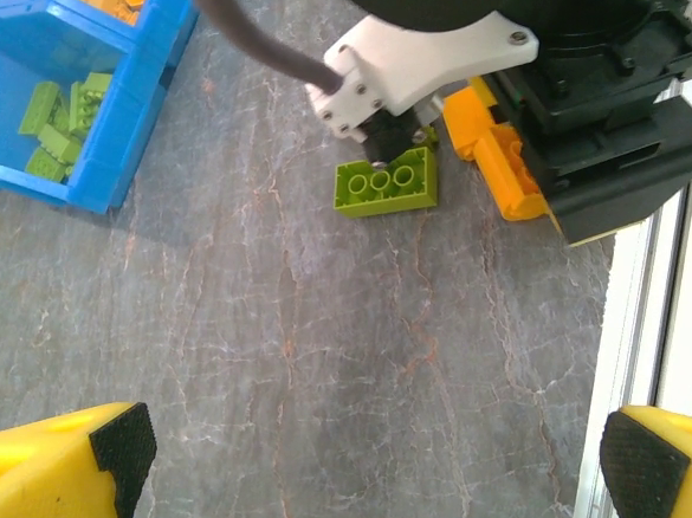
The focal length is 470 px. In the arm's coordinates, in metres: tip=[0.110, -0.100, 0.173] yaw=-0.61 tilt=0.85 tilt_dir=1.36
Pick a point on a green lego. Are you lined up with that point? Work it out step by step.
Green lego: pixel (368, 192)
Spot straight below the gripper: (517, 411)
Gap right in the picture ≈ -0.076 m
Gap up in the picture ≈ 0.133 m
Picture right, in the arm's axes = (cos(yaw), sin(yaw)) = (cos(-0.61), sin(-0.61)) = (0.820, -0.573)
Picture up, in the arm's axes = (-sin(yaw), cos(yaw)) = (0.573, 0.820)
Move = gap right × picture right + gap up × picture up = -0.076 × (0.820, -0.573) + 0.133 × (0.573, 0.820) = (0.014, 0.153) m
Target = tip + move = (0.110, -0.100) + (0.014, 0.153) = (0.124, 0.053) m
Length of the move = √(0.014² + 0.153²) = 0.154 m
Lined up (within 0.02 m)? 0.154 ≥ 0.02, so no
